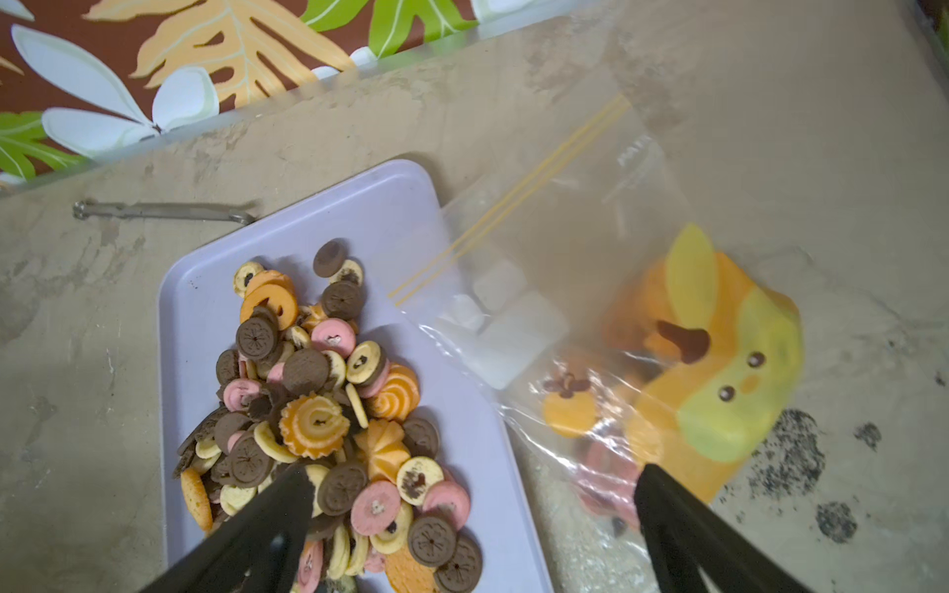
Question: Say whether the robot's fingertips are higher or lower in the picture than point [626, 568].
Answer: higher

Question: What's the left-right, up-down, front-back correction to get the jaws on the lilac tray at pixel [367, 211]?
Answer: left: 9.1 centimetres, up: 2.1 centimetres, forward: 21.8 centimetres

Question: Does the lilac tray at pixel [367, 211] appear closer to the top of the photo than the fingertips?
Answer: yes

